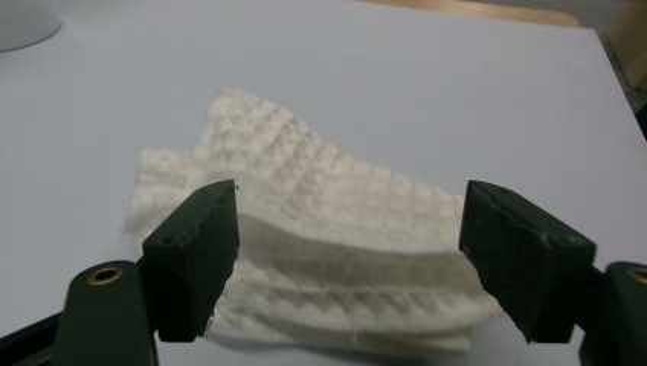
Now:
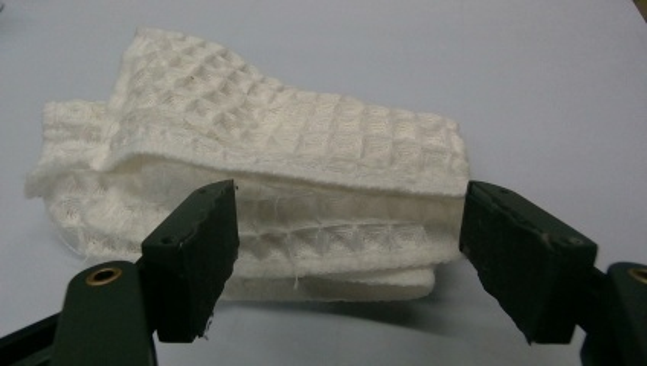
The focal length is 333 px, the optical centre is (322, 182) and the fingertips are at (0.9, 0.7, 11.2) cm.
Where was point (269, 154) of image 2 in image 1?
[336, 223]
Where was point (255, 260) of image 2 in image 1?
[319, 312]
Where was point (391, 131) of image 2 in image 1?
[436, 212]
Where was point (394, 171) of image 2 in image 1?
[440, 242]
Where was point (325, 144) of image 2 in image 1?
[382, 218]
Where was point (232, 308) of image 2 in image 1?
[292, 349]
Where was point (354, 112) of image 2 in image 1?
[404, 188]
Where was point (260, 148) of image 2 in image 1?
[328, 217]
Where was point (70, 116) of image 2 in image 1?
[161, 164]
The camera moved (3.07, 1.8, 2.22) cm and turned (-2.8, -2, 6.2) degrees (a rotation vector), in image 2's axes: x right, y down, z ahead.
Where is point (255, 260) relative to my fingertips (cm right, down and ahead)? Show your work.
Same point in image 1: (319, 312)
Lens distortion: small
Without the rotation = (319, 312) rotated by (2.8, 2, -6.2) degrees = (344, 293)
Disparity in x = 344 - 255 = 89 px
Pixels from centre = 344 - 322 = 22 px
Depth = (focal length * move right - pixels from centre * move ahead) / disparity = (333 * 3.07 - 22 * 2.22) / 89 = (1022.31 - 48.84) / 89 = 973.47 / 89 = 10.9 cm
Right of the camera = (x - centre x) * depth / focal length = (255 - 322) * 10.9 / 333 = -2.2 cm
Down from the camera = (y - centre y) * depth / focal length = (260 - 182) * 10.9 / 333 = 2.6 cm
From the fingertips = (right, down, depth) - fingertips = (-2.2, 2.6, 10.9) - (0.9, 0.7, 11.2) = (-3.1, 1.9, -0.3) cm
Between the fingers? maybe
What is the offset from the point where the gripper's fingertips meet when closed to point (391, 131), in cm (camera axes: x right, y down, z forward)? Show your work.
Same point in image 1: (436, 212)
Lens distortion: small
Without the rotation = (436, 212) rotated by (2.8, 2, -6.2) degrees = (451, 183)
Disparity in x = 451 - 391 = 60 px
Pixels from centre = 451 - 322 = 129 px
Depth = (focal length * move right - pixels from centre * move ahead) / disparity = (333 * 3.07 - 129 * 2.22) / 60 = (1022.31 - 286.38) / 60 = 735.93 / 60 = 12.3 cm
Right of the camera = (x - centre x) * depth / focal length = (391 - 322) * 12.3 / 333 = 2.5 cm
Down from the camera = (y - centre y) * depth / focal length = (131 - 182) * 12.3 / 333 = -1.9 cm
From the fingertips = (right, down, depth) - fingertips = (2.5, -1.9, 12.3) - (0.9, 0.7, 11.2) = (1.6, -2.6, 1.1) cm
Between the fingers? no
